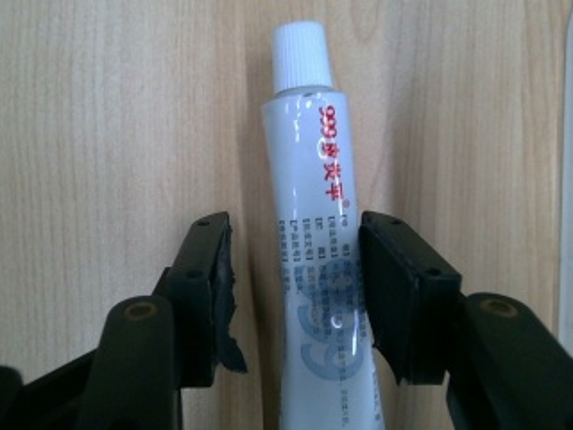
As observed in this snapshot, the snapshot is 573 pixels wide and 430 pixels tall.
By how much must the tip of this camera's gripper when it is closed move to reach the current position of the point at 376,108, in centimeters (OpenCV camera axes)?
(2.4, -3.7, 0.1)

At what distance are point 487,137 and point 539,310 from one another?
5.5 centimetres

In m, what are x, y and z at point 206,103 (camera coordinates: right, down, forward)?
(-0.022, -0.031, 0.108)

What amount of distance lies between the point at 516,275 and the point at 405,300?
7.0 centimetres

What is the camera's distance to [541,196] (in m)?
0.121

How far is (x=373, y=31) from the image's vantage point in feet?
0.371

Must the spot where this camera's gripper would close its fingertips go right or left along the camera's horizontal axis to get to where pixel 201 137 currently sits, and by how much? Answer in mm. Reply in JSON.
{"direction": "left", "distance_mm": 26}

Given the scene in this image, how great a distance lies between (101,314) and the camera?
0.105 meters

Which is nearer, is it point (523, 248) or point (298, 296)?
point (298, 296)

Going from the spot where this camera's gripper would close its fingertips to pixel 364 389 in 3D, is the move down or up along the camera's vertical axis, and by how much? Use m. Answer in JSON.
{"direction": "down", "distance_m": 0.039}

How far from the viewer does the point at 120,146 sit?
4.12 inches

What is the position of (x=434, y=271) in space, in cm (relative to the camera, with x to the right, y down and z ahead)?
(2.5, 1.0, 6.9)

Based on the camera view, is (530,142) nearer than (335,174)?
No

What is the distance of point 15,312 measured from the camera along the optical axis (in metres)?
0.102

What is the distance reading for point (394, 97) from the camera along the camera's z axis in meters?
0.114

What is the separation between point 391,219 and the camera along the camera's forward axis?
8.6cm

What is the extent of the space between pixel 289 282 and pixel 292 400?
3.2cm

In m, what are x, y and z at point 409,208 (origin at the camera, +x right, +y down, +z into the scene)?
(0.036, -0.002, 0.116)

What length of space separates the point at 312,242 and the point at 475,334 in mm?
41

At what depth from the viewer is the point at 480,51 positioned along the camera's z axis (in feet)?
0.384

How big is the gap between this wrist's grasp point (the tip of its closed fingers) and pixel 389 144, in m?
0.039

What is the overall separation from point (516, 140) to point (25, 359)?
154 mm

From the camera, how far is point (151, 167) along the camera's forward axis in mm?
106
